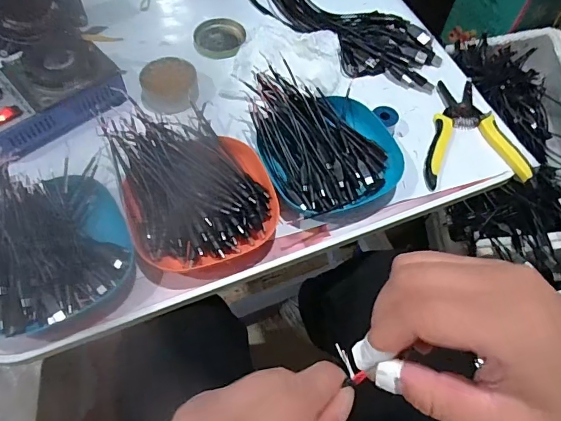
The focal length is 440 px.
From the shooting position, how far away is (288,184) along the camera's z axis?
444mm

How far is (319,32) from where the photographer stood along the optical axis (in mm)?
559

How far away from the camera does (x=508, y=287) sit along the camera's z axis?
181mm

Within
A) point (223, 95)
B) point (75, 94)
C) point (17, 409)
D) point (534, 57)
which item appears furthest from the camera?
point (534, 57)

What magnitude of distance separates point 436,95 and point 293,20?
0.214 meters

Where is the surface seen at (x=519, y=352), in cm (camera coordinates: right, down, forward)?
(9.3, 5.5, 17.1)

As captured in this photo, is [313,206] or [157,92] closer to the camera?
[313,206]

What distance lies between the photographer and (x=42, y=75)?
46.6cm

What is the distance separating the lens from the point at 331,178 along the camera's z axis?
1.467 feet

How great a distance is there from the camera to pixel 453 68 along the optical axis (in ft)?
1.835

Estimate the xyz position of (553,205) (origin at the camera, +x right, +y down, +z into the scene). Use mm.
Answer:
(423, -8, 682)

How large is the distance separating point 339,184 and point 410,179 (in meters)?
0.085

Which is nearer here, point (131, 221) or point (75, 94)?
point (131, 221)

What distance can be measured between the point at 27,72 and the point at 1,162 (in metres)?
0.113

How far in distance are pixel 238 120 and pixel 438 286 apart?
0.364 metres

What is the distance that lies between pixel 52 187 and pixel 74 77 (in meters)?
0.134

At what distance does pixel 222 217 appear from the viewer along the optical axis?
0.408 m

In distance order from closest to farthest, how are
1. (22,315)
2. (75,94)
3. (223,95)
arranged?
(22,315) → (75,94) → (223,95)

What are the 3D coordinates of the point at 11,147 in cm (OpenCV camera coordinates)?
(-26.2, -6.1, 42.9)

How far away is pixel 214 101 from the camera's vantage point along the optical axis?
0.519 m

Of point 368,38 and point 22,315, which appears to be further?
point 368,38

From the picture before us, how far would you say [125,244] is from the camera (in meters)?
0.407

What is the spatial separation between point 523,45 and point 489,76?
5.48 inches
